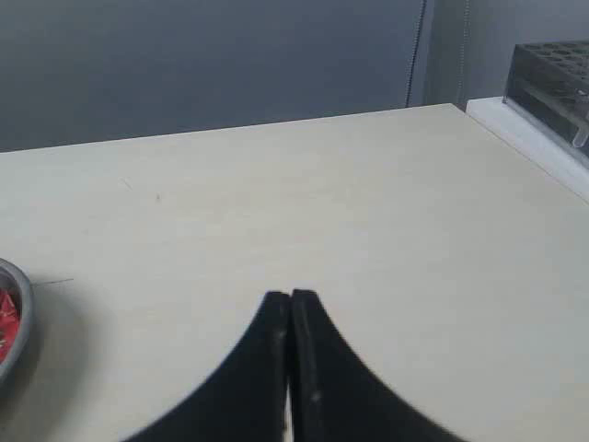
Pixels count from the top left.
[request] Quick one: depth of point (350,355)? Use a full sentence.
[reply] The range from the camera to point (350,355) is 8.5 centimetres.
[request] Quick one: depth of point (552,101)? Use a full sentence.
[reply] The range from the camera to point (552,101) is 56.3 centimetres.
[request] Quick one: depth of point (548,52)? Use a full sentence.
[reply] The range from the camera to point (548,52) is 60.2 centimetres.
[request] Quick one: depth of point (262,340)? Use a full sentence.
[reply] The range from the camera to point (262,340) is 8.9 centimetres.
[request] Quick one: depth of point (530,255)? Use a full sentence.
[reply] The range from the camera to point (530,255) is 40.9 centimetres.
[request] Quick one: depth of point (537,162)? Use a full sentence.
[reply] The range from the camera to point (537,162) is 54.9 centimetres.
[request] 40 centimetres — is point (578,137) closer than that to the camera?
[reply] no
[request] how far is point (262,340) from point (552,101) in real life
Use a full sentence.
[reply] As the crow flies, point (552,101) to point (262,340) is 59.4 centimetres.
